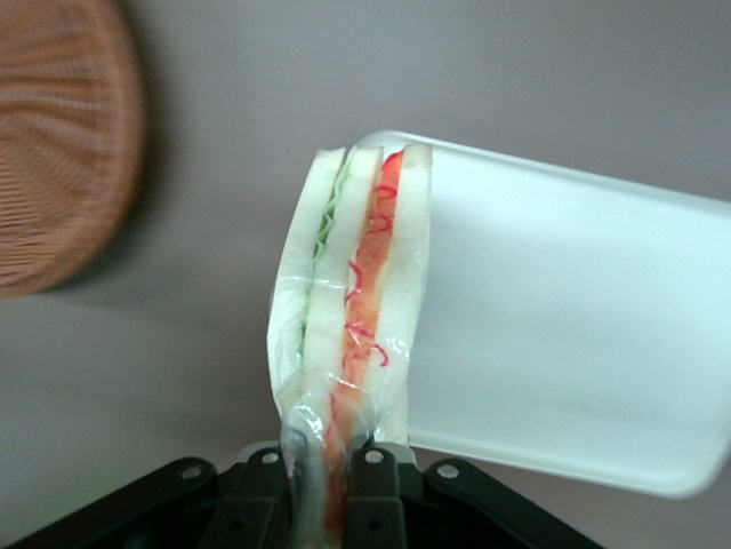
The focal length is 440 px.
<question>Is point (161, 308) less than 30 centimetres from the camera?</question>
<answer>no</answer>
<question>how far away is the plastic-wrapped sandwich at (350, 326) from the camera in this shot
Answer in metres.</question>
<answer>approx. 0.136 metres</answer>
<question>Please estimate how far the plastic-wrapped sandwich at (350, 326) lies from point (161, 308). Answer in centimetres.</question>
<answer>approx. 30.0 centimetres</answer>
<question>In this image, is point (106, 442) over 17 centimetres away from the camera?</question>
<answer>yes</answer>
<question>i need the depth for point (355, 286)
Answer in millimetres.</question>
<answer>approx. 142 millimetres</answer>
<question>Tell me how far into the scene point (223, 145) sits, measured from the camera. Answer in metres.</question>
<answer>approx. 0.332 metres</answer>
